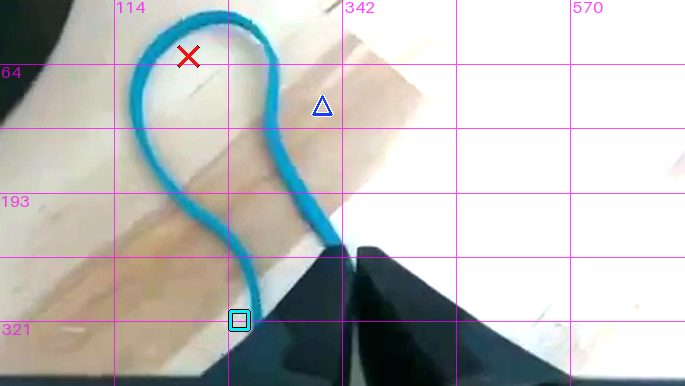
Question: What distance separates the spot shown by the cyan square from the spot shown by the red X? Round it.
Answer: 0.06 meters

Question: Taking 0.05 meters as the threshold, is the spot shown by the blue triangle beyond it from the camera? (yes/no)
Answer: yes

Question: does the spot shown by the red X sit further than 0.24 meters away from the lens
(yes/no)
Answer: no

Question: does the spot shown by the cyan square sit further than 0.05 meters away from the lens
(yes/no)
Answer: yes

